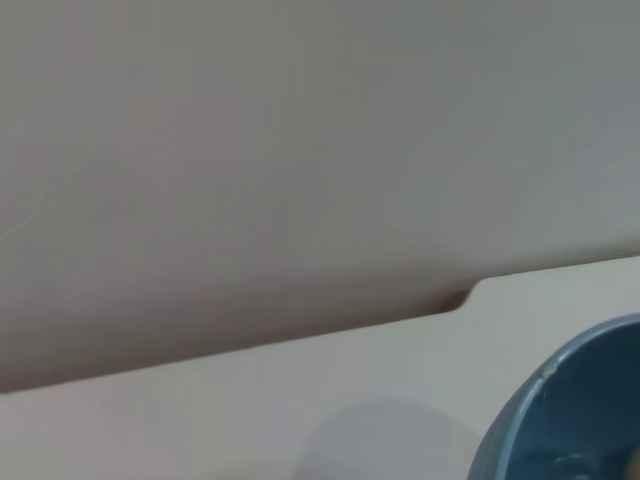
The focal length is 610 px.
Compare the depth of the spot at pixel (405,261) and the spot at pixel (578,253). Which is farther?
The spot at pixel (578,253)
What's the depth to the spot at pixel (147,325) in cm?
34.8 centimetres
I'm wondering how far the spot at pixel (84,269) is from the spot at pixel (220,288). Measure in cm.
8.4 centimetres
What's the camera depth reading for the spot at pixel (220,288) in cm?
35.5 centimetres
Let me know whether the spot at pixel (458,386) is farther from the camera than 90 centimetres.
No
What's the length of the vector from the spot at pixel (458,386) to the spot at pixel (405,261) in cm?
9.3 centimetres
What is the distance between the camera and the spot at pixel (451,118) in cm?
33.6 centimetres
